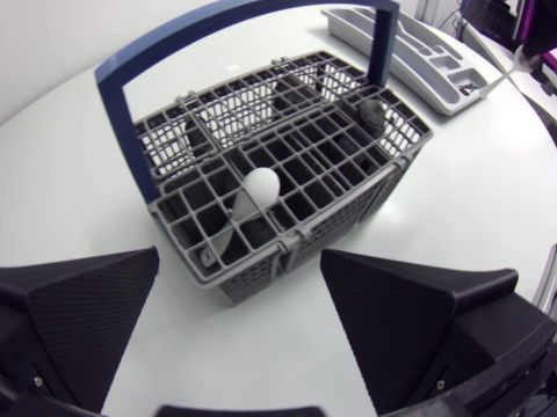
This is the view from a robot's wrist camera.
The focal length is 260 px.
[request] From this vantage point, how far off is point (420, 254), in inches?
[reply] 10.5 inches
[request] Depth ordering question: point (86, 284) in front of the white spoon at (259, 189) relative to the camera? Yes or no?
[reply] yes
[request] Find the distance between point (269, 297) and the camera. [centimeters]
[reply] 24.1 centimeters
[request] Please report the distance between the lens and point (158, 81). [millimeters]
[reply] 396 millimeters
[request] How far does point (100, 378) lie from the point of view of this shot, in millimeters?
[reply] 56 millimeters
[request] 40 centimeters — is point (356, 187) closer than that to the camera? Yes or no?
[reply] yes
